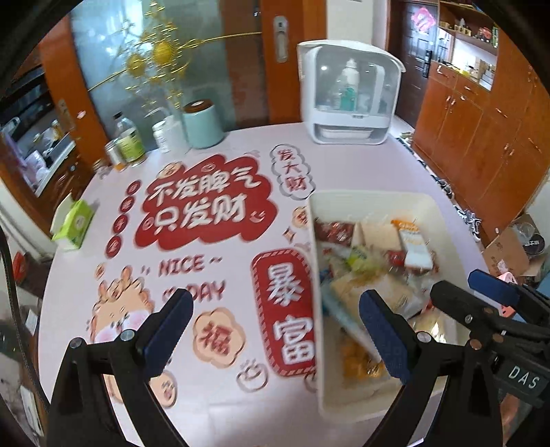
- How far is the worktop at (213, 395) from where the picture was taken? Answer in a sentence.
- The camera is 22.9 centimetres from the worktop at (213, 395).
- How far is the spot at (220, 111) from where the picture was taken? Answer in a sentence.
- The camera is 61.9 centimetres from the spot at (220, 111).
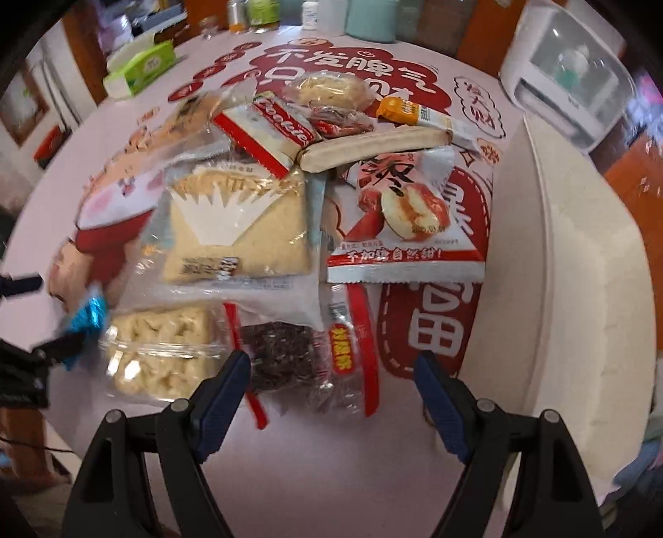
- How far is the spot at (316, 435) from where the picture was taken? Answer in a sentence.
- The camera is 13.4 centimetres from the spot at (316, 435).
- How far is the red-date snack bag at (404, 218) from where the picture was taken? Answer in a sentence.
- The camera is 13.3 centimetres from the red-date snack bag at (404, 218).
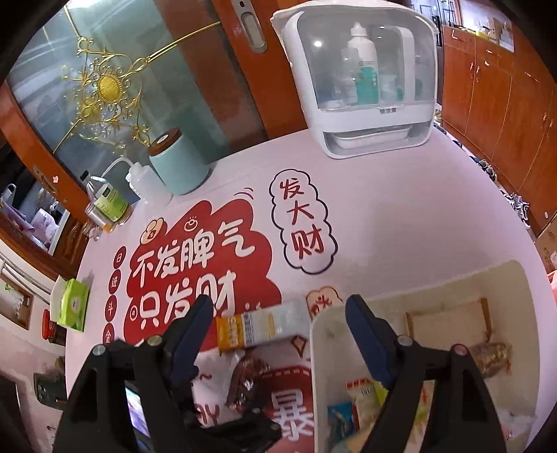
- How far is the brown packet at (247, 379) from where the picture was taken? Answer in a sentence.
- The camera is 20.6 centimetres from the brown packet at (247, 379).
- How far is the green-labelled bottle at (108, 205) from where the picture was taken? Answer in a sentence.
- The camera is 43.3 centimetres from the green-labelled bottle at (108, 205).
